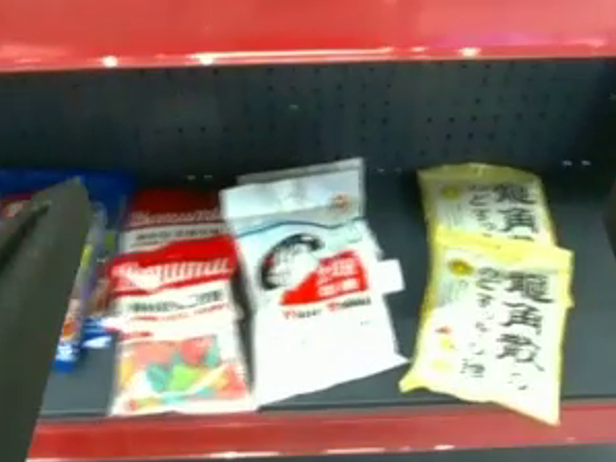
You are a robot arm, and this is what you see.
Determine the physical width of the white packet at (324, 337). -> 0.121 meters
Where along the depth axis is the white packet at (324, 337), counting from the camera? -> 0.616 meters
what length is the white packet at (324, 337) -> 0.210 meters
